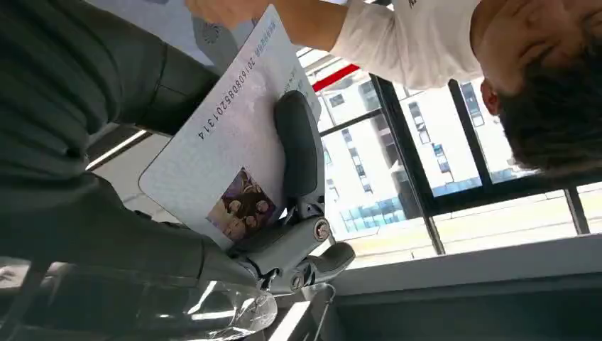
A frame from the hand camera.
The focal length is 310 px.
The z-distance from the camera to the surface at 125,143 is 312 centimetres.
